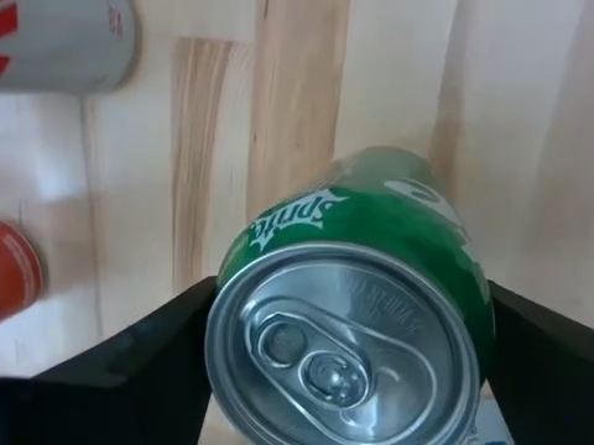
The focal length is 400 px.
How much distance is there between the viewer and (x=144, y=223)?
0.766 ft

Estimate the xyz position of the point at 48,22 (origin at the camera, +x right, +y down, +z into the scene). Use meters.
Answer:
(-0.092, -0.074, 0.151)

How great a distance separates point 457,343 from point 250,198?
6.02 inches

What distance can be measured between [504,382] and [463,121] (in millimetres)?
122

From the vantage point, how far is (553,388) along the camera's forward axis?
0.07 m

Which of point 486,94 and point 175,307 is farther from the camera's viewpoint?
point 486,94

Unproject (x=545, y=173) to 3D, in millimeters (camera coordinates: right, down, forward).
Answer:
(109, -21, 171)

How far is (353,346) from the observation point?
0.08 meters

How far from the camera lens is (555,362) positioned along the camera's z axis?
2.74 inches

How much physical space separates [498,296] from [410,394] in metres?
0.03

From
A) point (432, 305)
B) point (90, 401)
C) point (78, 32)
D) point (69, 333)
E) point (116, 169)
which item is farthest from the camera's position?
point (69, 333)

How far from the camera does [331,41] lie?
0.18 metres

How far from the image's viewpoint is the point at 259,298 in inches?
3.16

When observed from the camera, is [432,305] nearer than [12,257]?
Yes

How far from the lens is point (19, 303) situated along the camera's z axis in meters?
0.25

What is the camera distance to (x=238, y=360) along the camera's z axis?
0.09m

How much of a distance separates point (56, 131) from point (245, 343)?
0.687 ft
